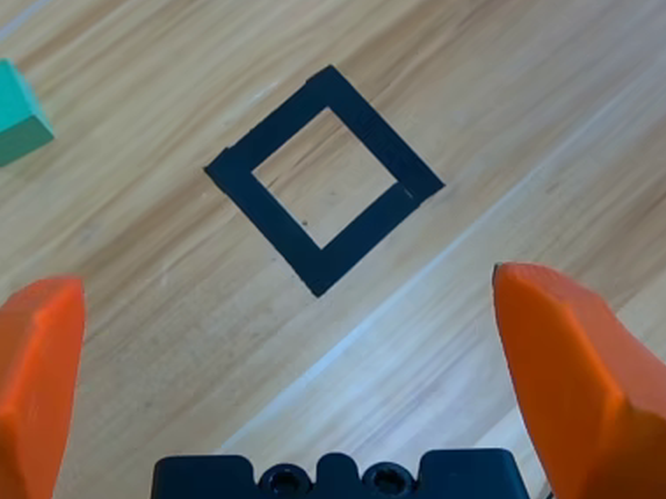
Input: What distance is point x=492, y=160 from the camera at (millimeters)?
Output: 426
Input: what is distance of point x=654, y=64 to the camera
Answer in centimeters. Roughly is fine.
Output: 45
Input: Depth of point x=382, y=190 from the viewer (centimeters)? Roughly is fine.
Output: 42
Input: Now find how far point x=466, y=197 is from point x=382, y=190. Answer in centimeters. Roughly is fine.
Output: 5
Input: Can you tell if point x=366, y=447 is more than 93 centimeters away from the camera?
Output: No
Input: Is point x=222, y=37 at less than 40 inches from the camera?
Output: Yes
